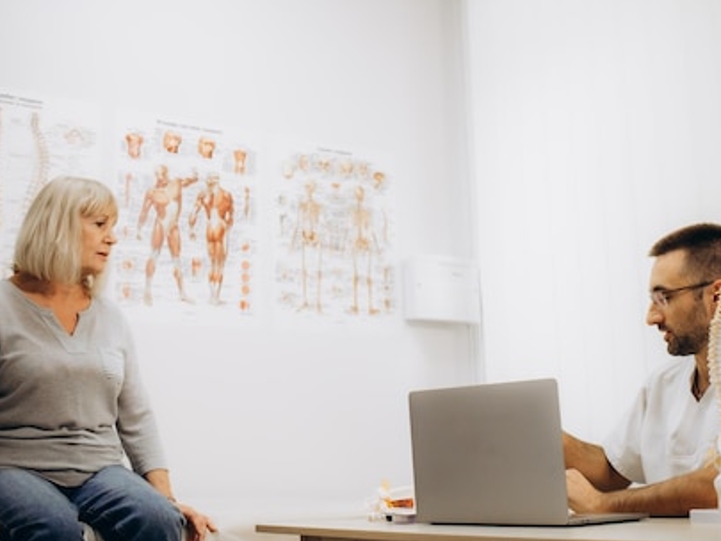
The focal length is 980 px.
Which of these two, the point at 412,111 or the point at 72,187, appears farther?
the point at 412,111

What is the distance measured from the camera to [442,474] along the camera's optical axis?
1.80 m

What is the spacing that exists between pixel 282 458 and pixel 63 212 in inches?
47.1

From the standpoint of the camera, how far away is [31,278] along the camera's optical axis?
2644 millimetres

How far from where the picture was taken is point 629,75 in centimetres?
325

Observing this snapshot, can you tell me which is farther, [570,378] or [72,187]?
[570,378]

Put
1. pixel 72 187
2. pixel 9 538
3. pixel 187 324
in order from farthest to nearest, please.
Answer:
pixel 187 324, pixel 72 187, pixel 9 538

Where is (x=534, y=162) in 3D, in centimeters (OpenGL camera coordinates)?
(64, 40, -358)

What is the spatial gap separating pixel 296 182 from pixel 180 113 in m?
0.49

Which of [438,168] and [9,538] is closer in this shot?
[9,538]

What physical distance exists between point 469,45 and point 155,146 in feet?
4.64

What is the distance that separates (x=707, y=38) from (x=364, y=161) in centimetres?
136

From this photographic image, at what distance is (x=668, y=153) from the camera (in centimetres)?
308

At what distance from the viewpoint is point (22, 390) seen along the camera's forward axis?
2426mm

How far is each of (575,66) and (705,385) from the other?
4.96 feet

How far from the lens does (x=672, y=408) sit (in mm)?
2444

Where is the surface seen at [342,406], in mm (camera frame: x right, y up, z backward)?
(-64, -491, -3558)

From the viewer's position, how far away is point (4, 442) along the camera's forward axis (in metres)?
2.42

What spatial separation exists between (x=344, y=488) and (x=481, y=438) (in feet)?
6.16

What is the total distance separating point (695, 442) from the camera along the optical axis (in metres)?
2.31

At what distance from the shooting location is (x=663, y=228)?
306 centimetres

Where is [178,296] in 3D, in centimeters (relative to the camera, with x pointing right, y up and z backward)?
(-60, -8, -325)

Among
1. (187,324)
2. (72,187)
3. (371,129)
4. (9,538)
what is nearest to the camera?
(9,538)
